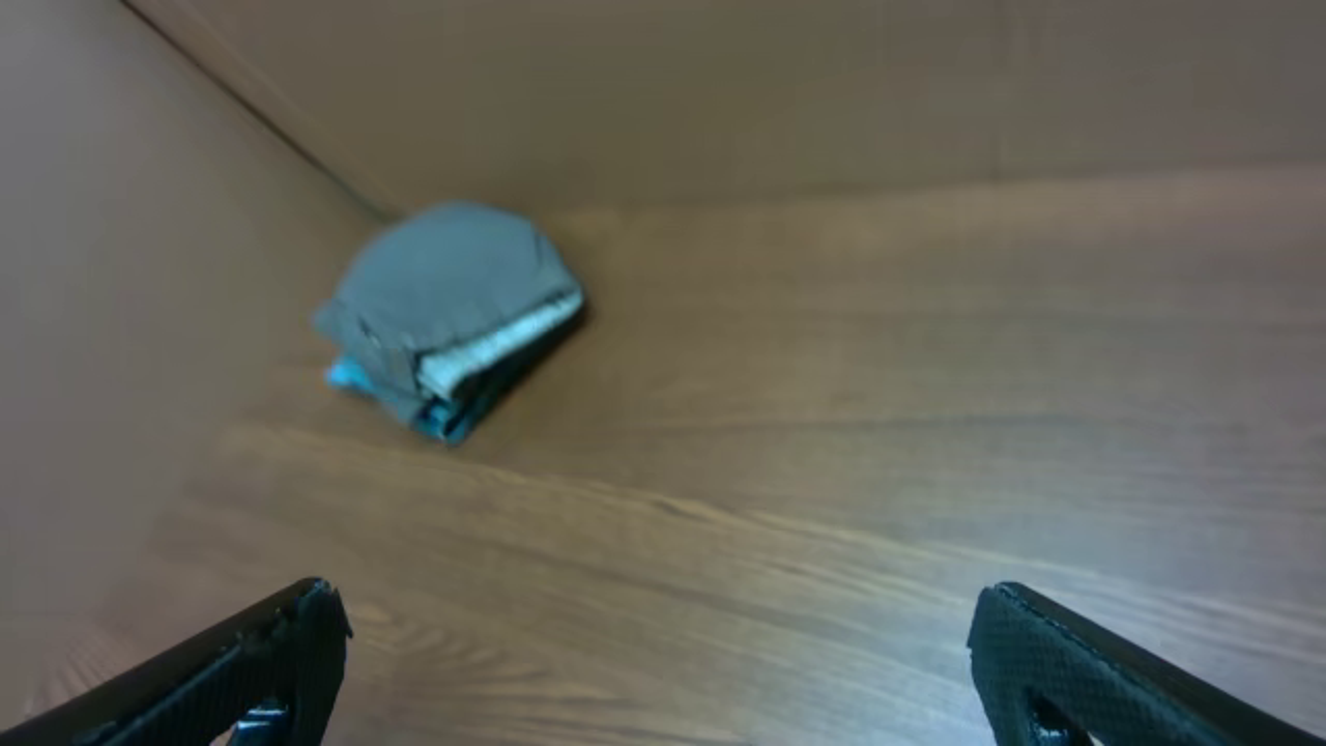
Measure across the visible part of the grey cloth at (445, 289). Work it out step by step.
True span: about 25.0 cm
Opposite edges: (354, 360), (529, 224)
Span in the image = sqrt((529 - 354)^2 + (360 - 224)^2) = 222 px
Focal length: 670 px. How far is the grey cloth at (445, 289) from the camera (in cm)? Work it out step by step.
Depth = focal length * true span / span in the image = 670 * 25.0 / 222 = 75.5 cm
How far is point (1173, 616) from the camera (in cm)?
40.5
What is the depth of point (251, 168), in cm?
94.8
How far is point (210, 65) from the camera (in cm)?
87.3
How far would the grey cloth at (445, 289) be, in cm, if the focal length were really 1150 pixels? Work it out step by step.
Depth = focal length * true span / span in the image = 1150 * 25.0 / 222 = 129.5 cm
